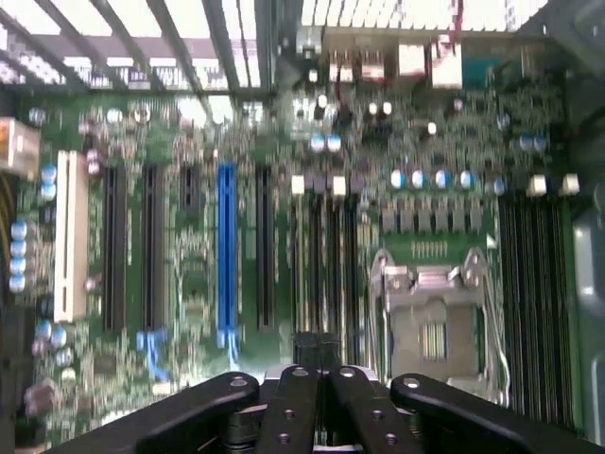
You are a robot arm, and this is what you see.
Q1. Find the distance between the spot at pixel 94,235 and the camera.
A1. 20.4 cm

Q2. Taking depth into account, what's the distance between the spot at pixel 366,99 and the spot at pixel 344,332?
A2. 13.6 cm

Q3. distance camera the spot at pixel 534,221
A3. 22.2 cm

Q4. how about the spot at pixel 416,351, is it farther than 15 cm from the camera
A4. yes

